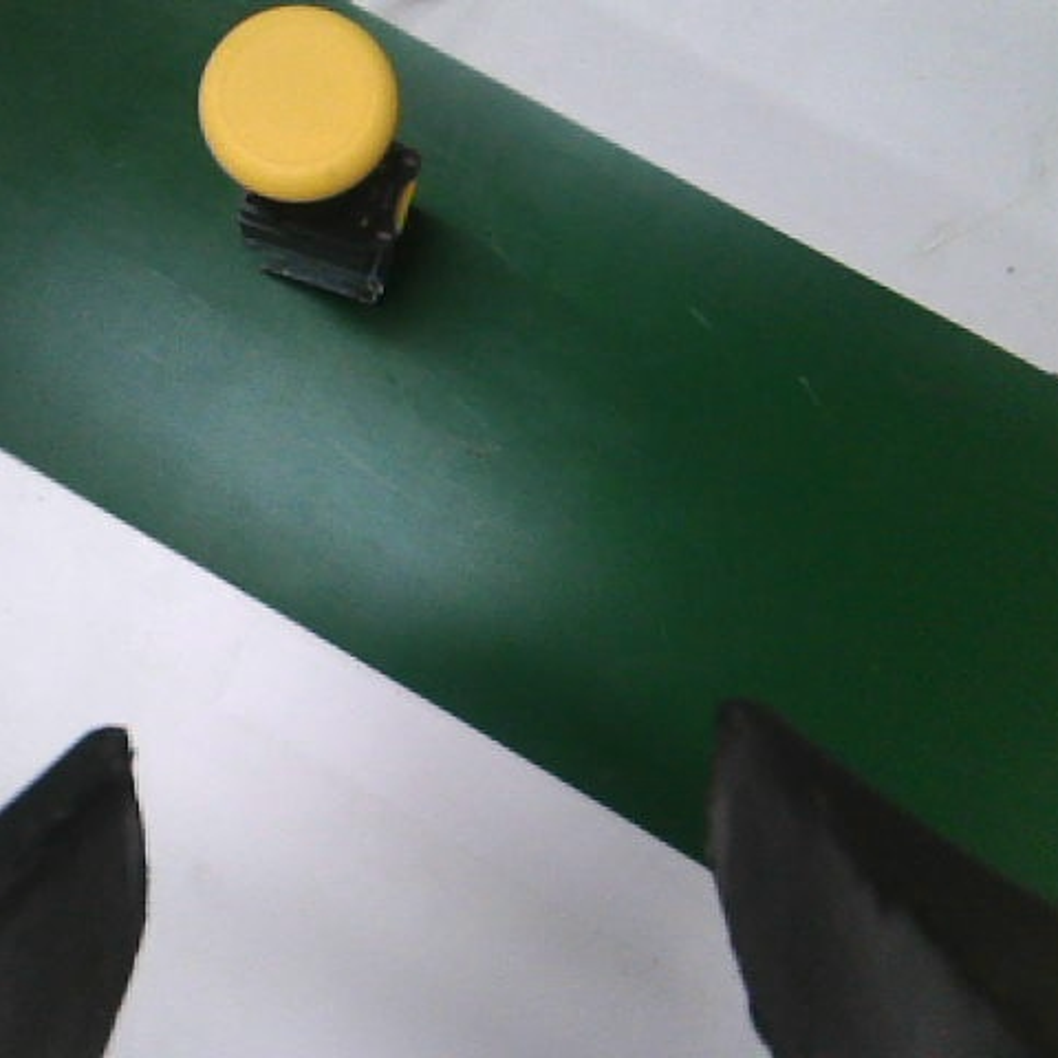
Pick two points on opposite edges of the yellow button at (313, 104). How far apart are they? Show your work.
True span ≈ 3.6 cm
Edges: (199, 104), (397, 104)
Span in pixels = 397 - 199 = 198 px
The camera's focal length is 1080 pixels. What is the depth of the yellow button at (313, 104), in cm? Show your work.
Depth = focal length × true span / span in pixels = 1080 × 3.6 / 198 = 19.6 cm
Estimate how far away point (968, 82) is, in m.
0.35
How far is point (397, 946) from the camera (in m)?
0.33
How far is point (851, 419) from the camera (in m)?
0.27
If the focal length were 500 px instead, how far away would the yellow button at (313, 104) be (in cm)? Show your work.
Depth = focal length × true span / span in pixels = 500 × 3.6 / 198 = 9.1 cm
